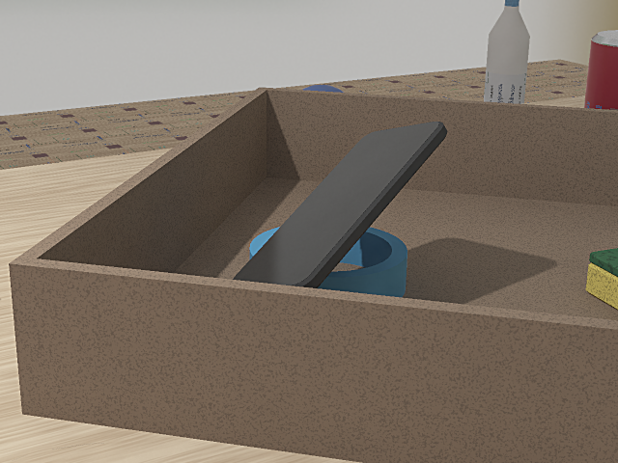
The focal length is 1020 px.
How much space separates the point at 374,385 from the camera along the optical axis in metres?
0.42

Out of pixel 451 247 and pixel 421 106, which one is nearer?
pixel 451 247

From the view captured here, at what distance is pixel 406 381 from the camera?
1.375 feet

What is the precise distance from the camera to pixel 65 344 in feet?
1.48

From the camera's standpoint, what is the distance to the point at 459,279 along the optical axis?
2.056ft

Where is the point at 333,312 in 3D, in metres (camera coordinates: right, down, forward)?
(0.010, 0.033, 0.416)

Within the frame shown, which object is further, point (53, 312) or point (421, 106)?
point (421, 106)

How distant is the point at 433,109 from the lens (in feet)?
2.55

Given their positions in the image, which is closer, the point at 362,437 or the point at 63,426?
the point at 362,437

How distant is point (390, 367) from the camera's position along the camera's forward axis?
41.9cm

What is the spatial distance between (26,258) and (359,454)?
0.559 ft

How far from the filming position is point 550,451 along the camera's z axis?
0.41 meters

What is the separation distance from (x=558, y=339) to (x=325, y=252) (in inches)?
6.32

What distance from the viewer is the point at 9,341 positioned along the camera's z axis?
1.775ft

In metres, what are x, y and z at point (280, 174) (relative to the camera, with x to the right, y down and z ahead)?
(-0.023, -0.047, 0.823)

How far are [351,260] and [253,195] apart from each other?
15.7cm

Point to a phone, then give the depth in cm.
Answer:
(343, 206), 56.2 cm

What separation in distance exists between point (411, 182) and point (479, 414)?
400 mm
